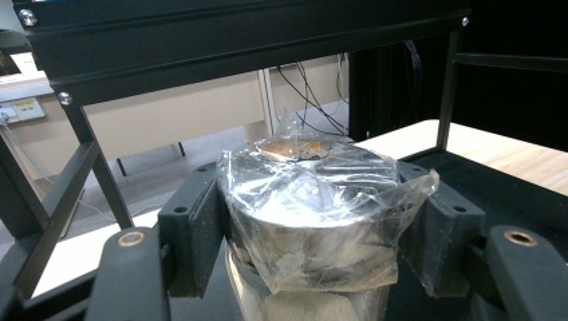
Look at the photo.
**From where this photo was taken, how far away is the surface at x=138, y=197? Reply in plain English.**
From the lens, the surface at x=138, y=197 is about 166.6 centimetres away.

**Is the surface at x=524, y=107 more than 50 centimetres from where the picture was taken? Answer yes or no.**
yes

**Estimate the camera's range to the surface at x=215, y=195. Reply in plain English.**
In camera coordinates, the surface at x=215, y=195 has a depth of 8.5 centimetres.

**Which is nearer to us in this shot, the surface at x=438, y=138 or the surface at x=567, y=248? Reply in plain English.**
Of the surface at x=438, y=138 and the surface at x=567, y=248, the lower depth value goes to the surface at x=567, y=248.

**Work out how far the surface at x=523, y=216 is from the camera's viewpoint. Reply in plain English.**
From where the picture was taken, the surface at x=523, y=216 is about 26.7 centimetres away.

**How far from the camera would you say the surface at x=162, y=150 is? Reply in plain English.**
The range from the camera to the surface at x=162, y=150 is 227.9 centimetres.

